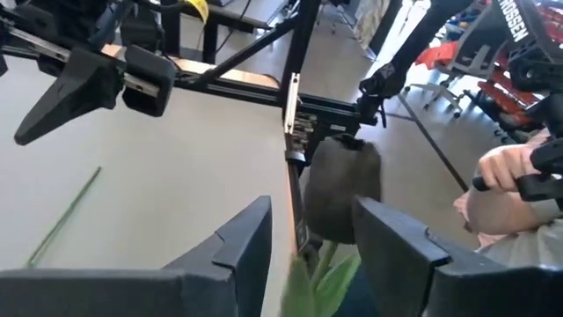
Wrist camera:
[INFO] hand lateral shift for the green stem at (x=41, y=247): 320 mm to the left
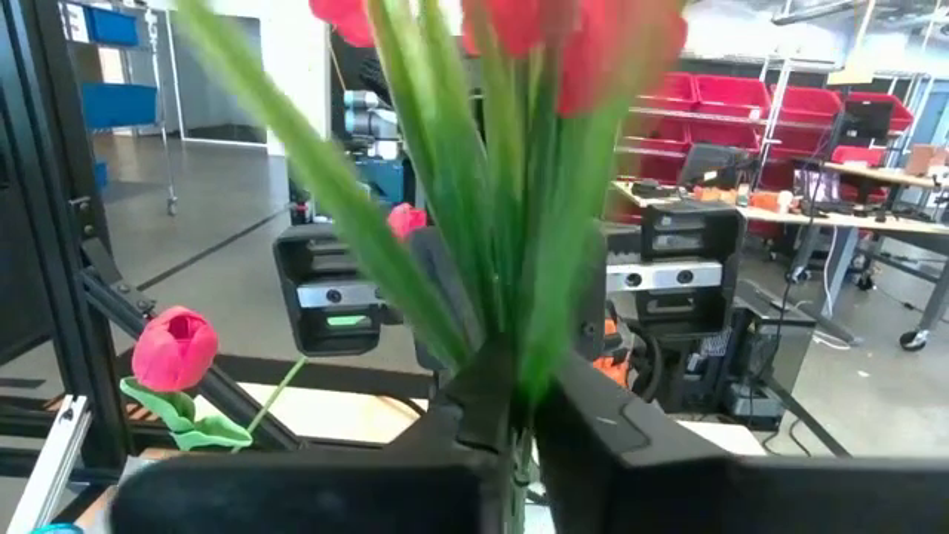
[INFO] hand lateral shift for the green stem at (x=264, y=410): 208 mm to the left
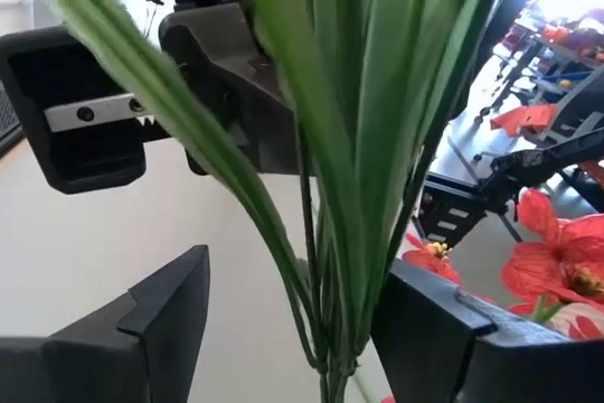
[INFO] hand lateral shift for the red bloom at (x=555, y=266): 76 mm to the right
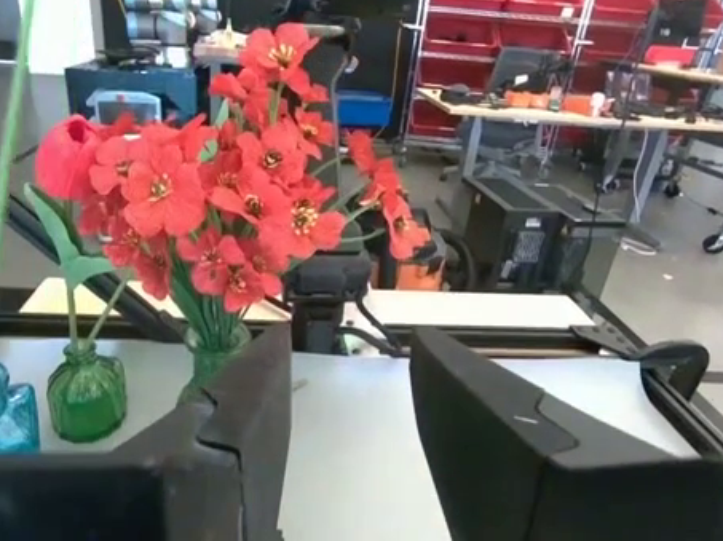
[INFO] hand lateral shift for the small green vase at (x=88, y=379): 199 mm to the left
